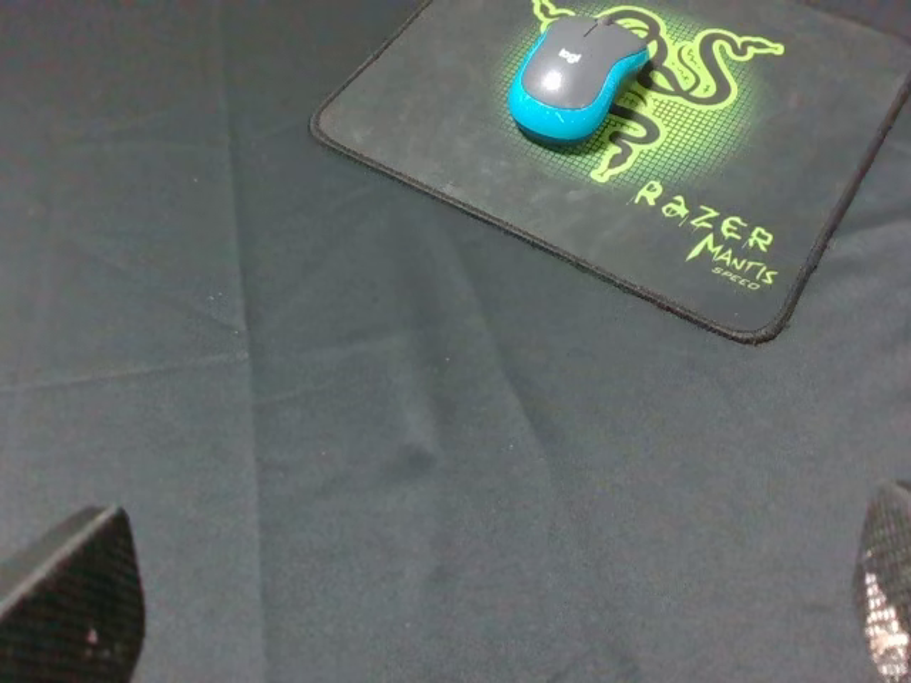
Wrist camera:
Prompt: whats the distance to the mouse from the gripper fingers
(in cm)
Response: ~37.2 cm

